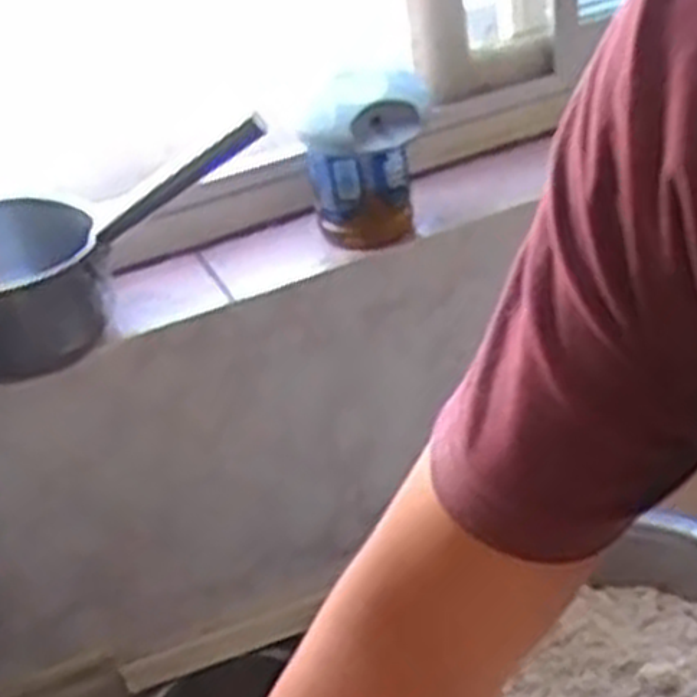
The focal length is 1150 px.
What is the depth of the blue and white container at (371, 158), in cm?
99.4
